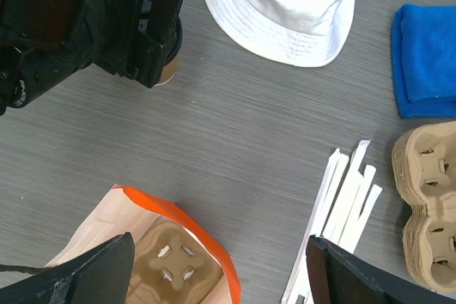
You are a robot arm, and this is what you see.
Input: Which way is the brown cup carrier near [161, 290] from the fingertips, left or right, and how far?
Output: left by 83 mm
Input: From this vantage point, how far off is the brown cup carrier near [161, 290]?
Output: 441 mm
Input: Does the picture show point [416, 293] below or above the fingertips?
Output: below
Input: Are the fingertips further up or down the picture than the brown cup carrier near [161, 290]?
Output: up
